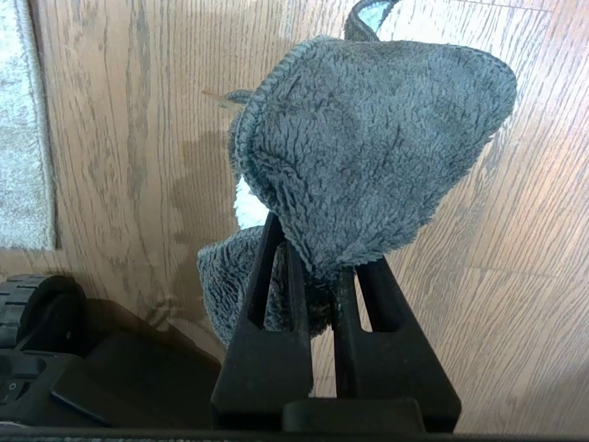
Prompt: how far away is the surface at (210, 188) from the camera in this shot
I need it in inches.
Response: 18.4

Prompt: how far away is the surface at (567, 164) from the surface at (442, 339)
I need it in inches.
Response: 10.7

Prompt: What's the distance between the surface at (210, 188) and the surface at (526, 191)? I need it in inches.
Response: 14.7

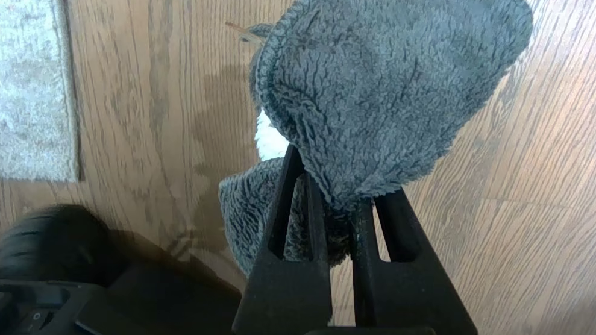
Prompt: how far away is the surface at (118, 111) from the camera in this shot
I need it in inches.
Response: 18.4

Prompt: how far away is the surface at (582, 133) from the surface at (486, 243)
I need it in inches.
Response: 7.3

Prompt: What's the distance between the surface at (51, 150) and the floor at (577, 177)? I need it in inches.
Response: 26.1

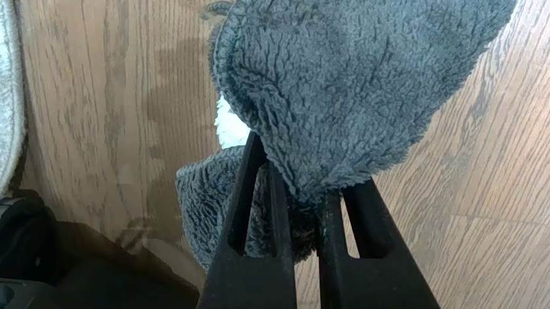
Prompt: how far away is the surface at (6, 39) from the camera in this shot
I need it in inches.
Response: 16.6

Prompt: how far away is the surface at (467, 152) from the surface at (150, 190)
I need it in inches.
Response: 15.1

Prompt: What's the distance between the surface at (134, 156) and the surface at (6, 39)? I need it in inches.
Response: 7.2

